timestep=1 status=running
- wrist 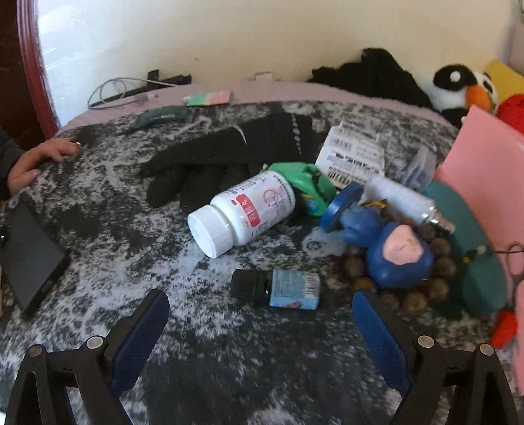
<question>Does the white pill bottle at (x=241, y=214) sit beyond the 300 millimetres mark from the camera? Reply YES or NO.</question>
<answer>NO</answer>
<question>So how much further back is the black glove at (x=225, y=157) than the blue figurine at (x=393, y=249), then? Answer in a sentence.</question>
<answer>Subtracting the depth of the blue figurine at (x=393, y=249) from that of the black glove at (x=225, y=157) gives 73 millimetres.</answer>
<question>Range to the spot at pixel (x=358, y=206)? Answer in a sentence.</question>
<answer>The estimated depth of the spot at pixel (x=358, y=206) from the camera is 174 millimetres.</answer>
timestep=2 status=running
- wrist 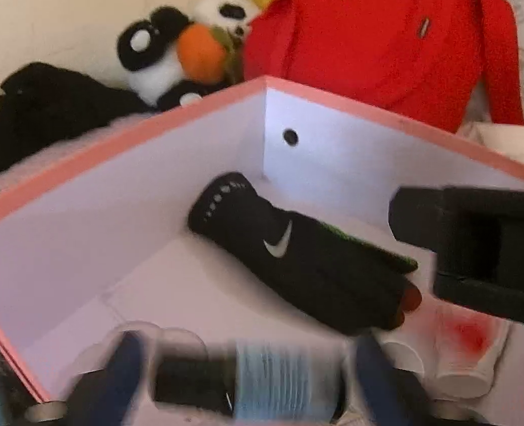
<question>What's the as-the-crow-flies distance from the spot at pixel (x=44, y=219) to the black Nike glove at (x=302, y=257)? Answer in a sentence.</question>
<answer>The vector from the spot at pixel (x=44, y=219) to the black Nike glove at (x=302, y=257) has a length of 207 millimetres.</answer>
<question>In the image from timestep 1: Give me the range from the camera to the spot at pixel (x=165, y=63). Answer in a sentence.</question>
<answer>Measured from the camera, the spot at pixel (x=165, y=63) is 467 millimetres away.</answer>
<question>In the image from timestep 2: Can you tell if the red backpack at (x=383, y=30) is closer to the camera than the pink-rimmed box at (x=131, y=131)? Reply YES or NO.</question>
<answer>NO</answer>
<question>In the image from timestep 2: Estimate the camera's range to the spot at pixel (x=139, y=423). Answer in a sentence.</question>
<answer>In camera coordinates, the spot at pixel (x=139, y=423) has a depth of 192 millimetres.</answer>
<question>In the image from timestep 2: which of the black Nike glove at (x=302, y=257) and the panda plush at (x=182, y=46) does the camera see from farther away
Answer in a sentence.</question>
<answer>For the black Nike glove at (x=302, y=257) versus the panda plush at (x=182, y=46), the deeper object is the panda plush.</answer>
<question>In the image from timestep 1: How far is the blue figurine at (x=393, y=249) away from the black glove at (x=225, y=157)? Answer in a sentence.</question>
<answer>The distance from the blue figurine at (x=393, y=249) to the black glove at (x=225, y=157) is 167 millimetres.</answer>
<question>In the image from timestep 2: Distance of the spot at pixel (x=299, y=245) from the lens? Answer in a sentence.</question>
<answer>Measured from the camera, the spot at pixel (x=299, y=245) is 316 millimetres away.</answer>
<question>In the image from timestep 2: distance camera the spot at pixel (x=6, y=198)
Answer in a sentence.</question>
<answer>The spot at pixel (x=6, y=198) is at a depth of 177 millimetres.</answer>
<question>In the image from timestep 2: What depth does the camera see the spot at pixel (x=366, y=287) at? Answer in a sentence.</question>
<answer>The camera sees the spot at pixel (x=366, y=287) at a depth of 283 millimetres.</answer>
